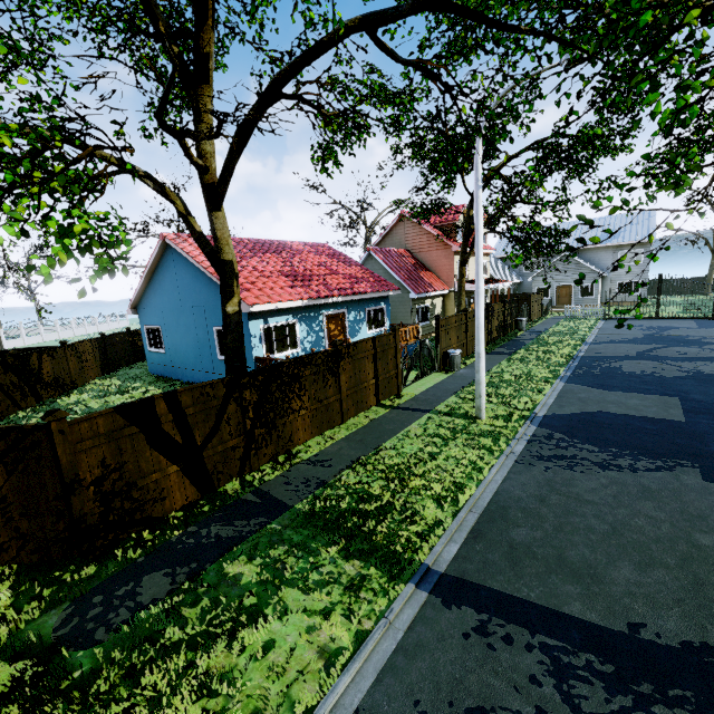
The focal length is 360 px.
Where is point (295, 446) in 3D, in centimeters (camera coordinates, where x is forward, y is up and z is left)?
(962, -242, 167)

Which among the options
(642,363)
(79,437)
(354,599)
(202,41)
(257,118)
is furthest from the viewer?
(642,363)

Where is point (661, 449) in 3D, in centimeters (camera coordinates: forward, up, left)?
(850, -219, -724)

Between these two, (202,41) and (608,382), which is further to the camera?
(608,382)

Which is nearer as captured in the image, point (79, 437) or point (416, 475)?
point (79, 437)

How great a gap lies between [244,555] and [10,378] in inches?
584

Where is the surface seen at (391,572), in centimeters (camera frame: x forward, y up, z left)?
(548, -331, -52)

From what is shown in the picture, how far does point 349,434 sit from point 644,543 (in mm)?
6757

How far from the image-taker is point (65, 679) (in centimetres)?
422

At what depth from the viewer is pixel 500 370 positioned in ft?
52.9

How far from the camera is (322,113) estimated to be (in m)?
8.16

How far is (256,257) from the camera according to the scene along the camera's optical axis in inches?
663

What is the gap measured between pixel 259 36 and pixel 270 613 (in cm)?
1307

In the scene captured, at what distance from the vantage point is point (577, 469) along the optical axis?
7930 mm

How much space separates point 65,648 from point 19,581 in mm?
2291

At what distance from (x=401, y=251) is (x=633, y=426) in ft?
67.6

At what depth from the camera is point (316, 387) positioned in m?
10.1

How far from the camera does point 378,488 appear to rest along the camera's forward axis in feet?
24.3

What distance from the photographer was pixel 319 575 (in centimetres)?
547

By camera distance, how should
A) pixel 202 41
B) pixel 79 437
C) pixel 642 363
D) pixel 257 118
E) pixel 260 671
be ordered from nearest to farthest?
1. pixel 260 671
2. pixel 79 437
3. pixel 257 118
4. pixel 202 41
5. pixel 642 363

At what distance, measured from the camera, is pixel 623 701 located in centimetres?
364

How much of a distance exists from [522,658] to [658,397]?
1126cm

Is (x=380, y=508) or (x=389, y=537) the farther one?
(x=380, y=508)
